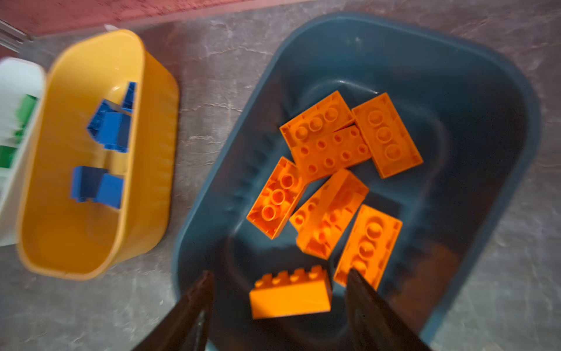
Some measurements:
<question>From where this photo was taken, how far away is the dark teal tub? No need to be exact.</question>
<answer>Roughly 5 inches.</answer>
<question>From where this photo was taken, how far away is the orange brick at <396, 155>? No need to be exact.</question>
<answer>Roughly 7 inches.</answer>
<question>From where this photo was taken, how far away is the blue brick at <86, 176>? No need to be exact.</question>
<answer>Roughly 10 inches.</answer>
